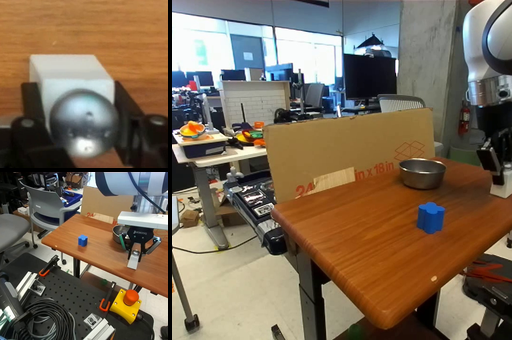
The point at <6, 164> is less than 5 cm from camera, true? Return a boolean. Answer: False
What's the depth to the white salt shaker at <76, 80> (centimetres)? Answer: 15.9 cm
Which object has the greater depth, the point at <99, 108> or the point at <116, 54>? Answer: The point at <116, 54>
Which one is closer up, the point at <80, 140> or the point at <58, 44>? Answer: The point at <80, 140>
